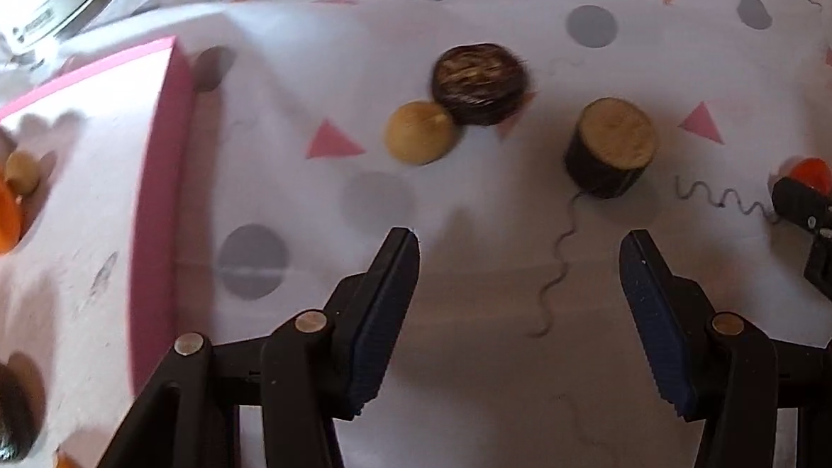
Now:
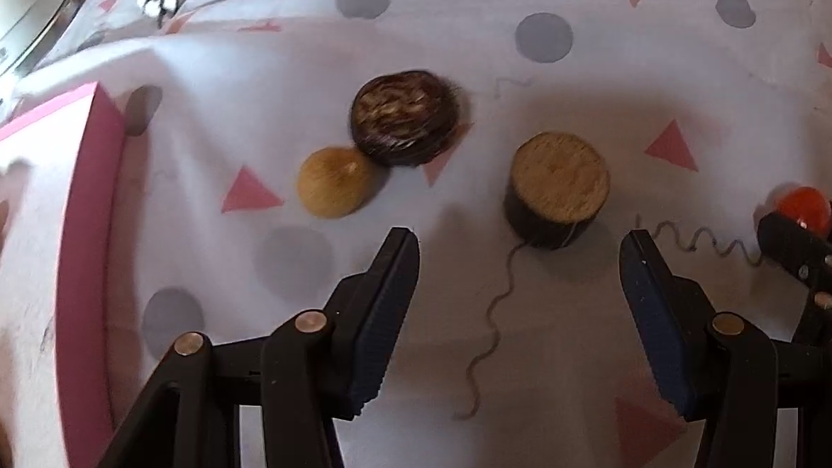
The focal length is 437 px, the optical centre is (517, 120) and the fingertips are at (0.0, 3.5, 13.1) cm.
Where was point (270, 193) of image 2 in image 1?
[353, 143]
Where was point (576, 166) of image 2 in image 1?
[630, 125]
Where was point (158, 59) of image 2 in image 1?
[231, 22]
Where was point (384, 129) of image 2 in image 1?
[464, 90]
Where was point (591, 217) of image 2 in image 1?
[644, 167]
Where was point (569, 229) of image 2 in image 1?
[625, 176]
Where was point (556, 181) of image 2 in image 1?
[615, 136]
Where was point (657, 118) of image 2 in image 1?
[689, 99]
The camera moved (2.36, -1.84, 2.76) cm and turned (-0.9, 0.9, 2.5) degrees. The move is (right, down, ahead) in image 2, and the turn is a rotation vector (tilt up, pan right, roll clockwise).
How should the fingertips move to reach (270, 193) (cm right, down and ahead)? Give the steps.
Match in image 1: (353, 143)
Lens distortion: too large to triangulate
Estimated depth ≈ 14.8 cm
Right of the camera ≈ -9.6 cm
Down from the camera ≈ 2.8 cm
From the fingertips = (right, down, depth) − fingertips = (-9.6, 2.8, 14.8) − (0.0, 3.5, 13.1) = (-9.6, -0.7, 1.7) cm
Is that point where the fingertips would close? no
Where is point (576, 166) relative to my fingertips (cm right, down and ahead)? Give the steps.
Match in image 1: (630, 125)
Lens distortion: small
Without the rotation = (630, 125) rotated by (0.9, -0.9, -2.5) degrees = (623, 113)
Disparity in y = 113 − 166 = -53 px
Pixels from centre = 113 − 120 = -7 px
Depth = (focal length × move down − pixels from centre × move ahead) ÷ disparity = (437 × (-1.84) − (-7) × 2.76) ÷ (-53) = (-804.08 − (-19.32)) ÷ (-53) = -784.76 ÷ (-53) = 14.8 cm
Right of the camera = (x − centre x) × depth ÷ focal length = (576 − 517) × 14.8 ÷ 437 = 2.0 cm
Down from the camera = (y − centre y) × depth ÷ focal length = (166 − 120) × 14.8 ÷ 437 = 1.6 cm
From the fingertips = (right, down, depth) − fingertips = (2.0, 1.6, 14.8) − (0.0, 3.5, 13.1) = (2.0, -1.9, 1.7) cm
Is that point where the fingertips would close? no
